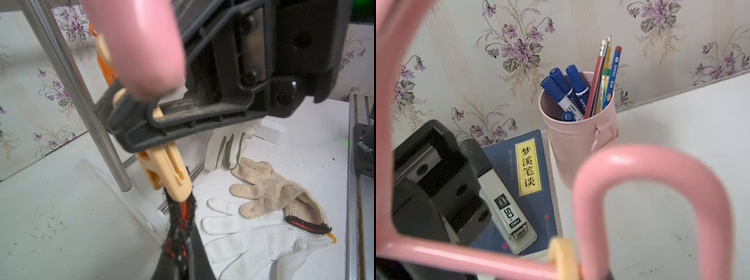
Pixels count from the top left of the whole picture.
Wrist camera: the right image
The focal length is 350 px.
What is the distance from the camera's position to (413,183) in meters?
0.153

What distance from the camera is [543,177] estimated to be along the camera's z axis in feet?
1.621

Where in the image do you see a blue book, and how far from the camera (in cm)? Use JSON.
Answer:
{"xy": [528, 176], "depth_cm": 50.0}

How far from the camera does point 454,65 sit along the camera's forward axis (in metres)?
0.543

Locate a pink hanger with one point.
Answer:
(380, 33)

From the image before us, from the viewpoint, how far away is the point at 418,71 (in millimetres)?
539

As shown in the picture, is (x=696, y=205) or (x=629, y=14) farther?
(x=629, y=14)

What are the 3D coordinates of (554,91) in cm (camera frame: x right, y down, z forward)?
(-1.1, -5.9, 44.4)

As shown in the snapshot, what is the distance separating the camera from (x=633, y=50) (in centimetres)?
59.2

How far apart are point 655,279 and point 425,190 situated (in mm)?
296

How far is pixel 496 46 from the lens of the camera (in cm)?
53.9

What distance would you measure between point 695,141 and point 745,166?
68mm

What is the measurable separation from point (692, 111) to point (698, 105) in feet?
0.064

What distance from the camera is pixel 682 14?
56.9 centimetres

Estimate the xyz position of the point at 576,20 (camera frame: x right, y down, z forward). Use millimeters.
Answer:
(22, -178, 539)

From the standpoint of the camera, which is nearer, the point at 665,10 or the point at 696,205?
the point at 696,205

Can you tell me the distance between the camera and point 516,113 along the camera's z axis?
2.041 feet

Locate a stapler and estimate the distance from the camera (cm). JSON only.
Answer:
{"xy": [505, 214], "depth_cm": 41.8}

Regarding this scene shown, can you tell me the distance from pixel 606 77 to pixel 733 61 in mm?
348
